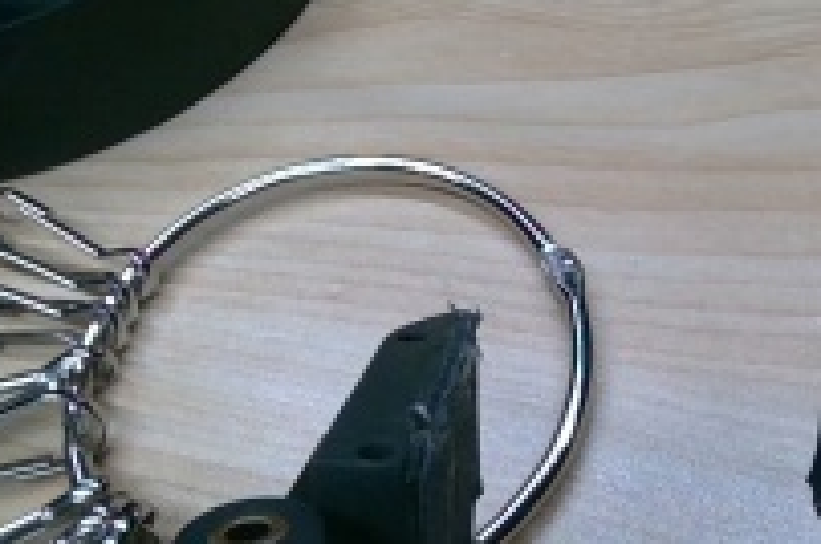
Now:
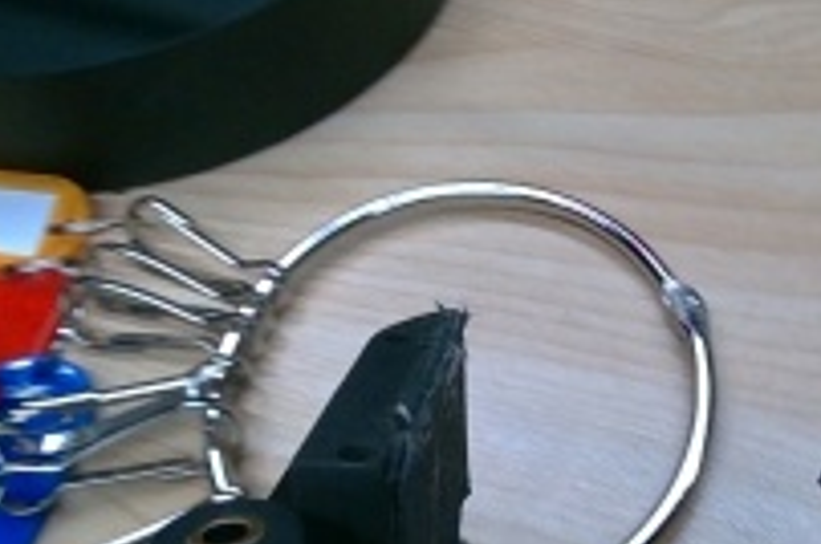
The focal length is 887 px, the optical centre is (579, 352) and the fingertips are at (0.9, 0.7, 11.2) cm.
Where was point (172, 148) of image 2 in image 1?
[30, 137]
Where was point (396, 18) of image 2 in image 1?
out of view
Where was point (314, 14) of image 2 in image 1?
out of view
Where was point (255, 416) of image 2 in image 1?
[119, 408]
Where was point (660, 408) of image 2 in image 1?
[538, 372]
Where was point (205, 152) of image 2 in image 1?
[67, 141]
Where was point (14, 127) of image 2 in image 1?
out of view
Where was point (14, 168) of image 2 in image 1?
out of view
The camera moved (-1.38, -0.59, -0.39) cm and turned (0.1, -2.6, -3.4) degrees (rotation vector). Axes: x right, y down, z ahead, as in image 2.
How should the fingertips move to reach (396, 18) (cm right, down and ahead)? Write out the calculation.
Match in image 1: out of view, so can't triangulate
Depth by eye ≈ 19.6 cm
Right of the camera = (x - centre x) * depth / focal length = (396 - 579) * 19.6 / 887 = -4.0 cm
Down from the camera = (y - centre y) * depth / focal length = (18 - 352) * 19.6 / 887 = -7.4 cm
From the fingertips = (right, down, depth) - fingertips = (-4.0, -7.4, 19.6) - (0.9, 0.7, 11.2) = (-4.9, -8.1, 8.4) cm
Between the fingers? no
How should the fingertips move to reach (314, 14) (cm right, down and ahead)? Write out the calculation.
Match in image 1: out of view, so can't triangulate
Depth by eye ≈ 17.6 cm
Right of the camera = (x - centre x) * depth / focal length = (314 - 579) * 17.6 / 887 = -5.3 cm
Down from the camera = (y - centre y) * depth / focal length = (14 - 352) * 17.6 / 887 = -6.7 cm
From the fingertips = (right, down, depth) - fingertips = (-5.3, -6.7, 17.6) - (0.9, 0.7, 11.2) = (-6.2, -7.4, 6.4) cm
Between the fingers? no
